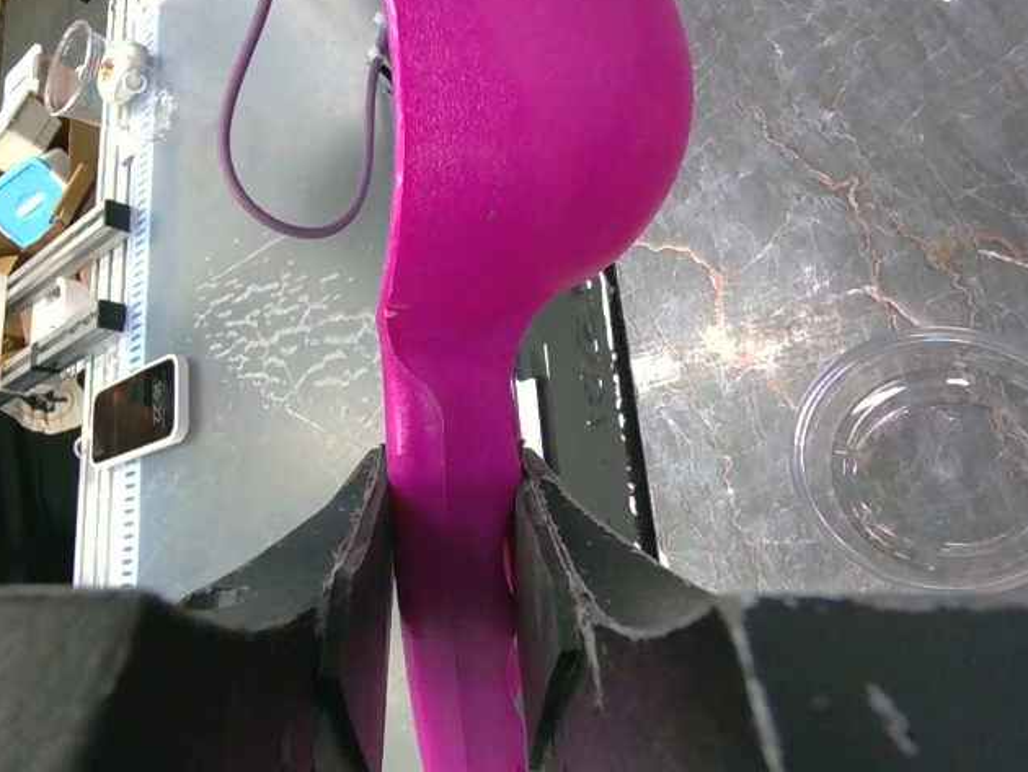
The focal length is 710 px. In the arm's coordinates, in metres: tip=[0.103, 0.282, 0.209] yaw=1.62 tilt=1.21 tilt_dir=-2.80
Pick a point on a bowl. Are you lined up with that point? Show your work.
Bowl: at (948, 438)
Spot straight below the gripper: (743, 501)
Offset right in the image ≈ 0.077 m
Offset up in the image ≈ 0.020 m
Image right, in the arm's axes = (cos(yaw), sin(yaw)) = (cos(1.62), sin(1.62)) = (-0.049, 0.999)
Image up, in the arm's axes = (-sin(yaw), cos(yaw)) = (-0.999, -0.049)
Move = offset right * image right + offset up * image up = 0.077 * (-0.049, 0.999) + 0.020 * (-0.999, -0.049) = (-0.024, 0.076) m
Target = tip + move = (0.103, 0.282) + (-0.024, 0.076) = (0.079, 0.358) m
Distance to move = sqrt((-0.024)^2 + 0.076^2) = 0.080 m
Lined up (within 0.02 m)? 0.080 >= 0.02, so no
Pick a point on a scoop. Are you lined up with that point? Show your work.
Scoop: at (540, 70)
Spot straight below the gripper: (743, 501)
Offset right in the image ≈ 0.053 m (measured in the arm's xy plane; from this camera angle, the point appears left of the landing spot)
Offset up in the image ≈ 0.040 m
Image right, in the arm's axes = (cos(yaw), sin(yaw)) = (cos(1.62), sin(1.62)) = (-0.049, 0.999)
Image up, in the arm's axes = (-sin(yaw), cos(yaw)) = (-0.999, -0.049)
Move = offset right * image right + offset up * image up = 0.053 * (-0.049, 0.999) + 0.040 * (-0.999, -0.049) = (-0.043, 0.051) m
Target = tip + move = (0.103, 0.282) + (-0.043, 0.051) = (0.060, 0.333) m
Distance to move = sqrt((-0.043)^2 + 0.051^2) = 0.067 m
Lined up (within 0.02 m)? 0.067 >= 0.02, so no
